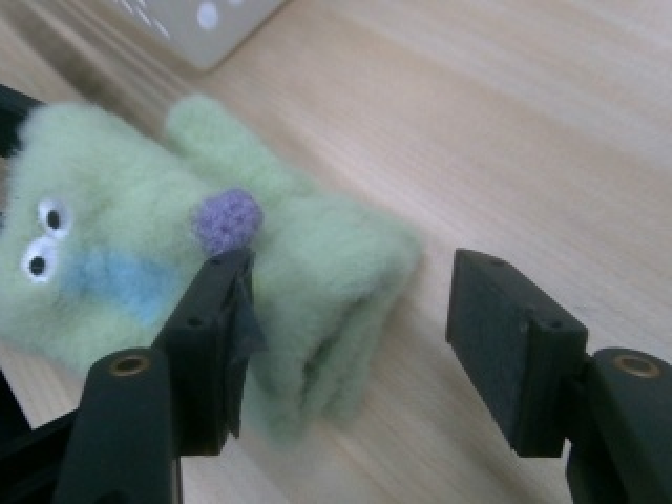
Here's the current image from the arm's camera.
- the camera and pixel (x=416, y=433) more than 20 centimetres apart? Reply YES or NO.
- NO.
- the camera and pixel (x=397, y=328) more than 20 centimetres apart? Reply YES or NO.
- NO.
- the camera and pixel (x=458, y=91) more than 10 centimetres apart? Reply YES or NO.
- YES.
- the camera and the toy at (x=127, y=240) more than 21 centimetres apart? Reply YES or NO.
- NO.
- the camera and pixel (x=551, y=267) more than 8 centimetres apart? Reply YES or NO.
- YES.
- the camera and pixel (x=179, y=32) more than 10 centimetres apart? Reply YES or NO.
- YES.
